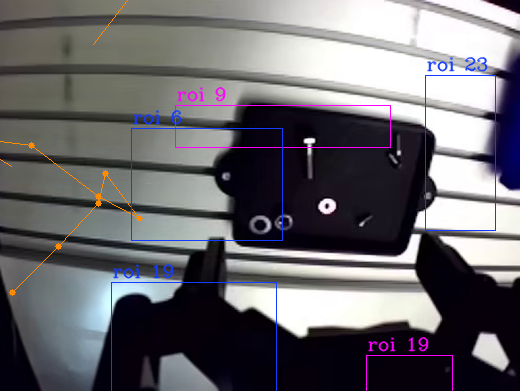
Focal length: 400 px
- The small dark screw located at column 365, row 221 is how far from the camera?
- 42.6 centimeters.
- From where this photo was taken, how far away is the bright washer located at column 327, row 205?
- 42.1 centimeters.
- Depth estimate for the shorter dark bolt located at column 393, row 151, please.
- 39.5 centimeters.
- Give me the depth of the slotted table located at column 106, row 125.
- 38.3 centimeters.
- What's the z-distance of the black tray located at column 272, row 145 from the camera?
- 39.3 centimeters.
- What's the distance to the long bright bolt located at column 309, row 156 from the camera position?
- 38.9 centimeters.
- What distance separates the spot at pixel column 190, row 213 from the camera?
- 43.1 centimeters.
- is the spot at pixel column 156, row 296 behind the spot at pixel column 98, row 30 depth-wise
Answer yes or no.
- Yes.
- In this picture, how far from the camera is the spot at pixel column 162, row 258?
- 45.0 centimeters.
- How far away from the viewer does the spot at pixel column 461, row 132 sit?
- 39.6 centimeters.
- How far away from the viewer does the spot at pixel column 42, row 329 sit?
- 48.0 centimeters.
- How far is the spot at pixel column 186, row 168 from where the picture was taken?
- 41.1 centimeters.
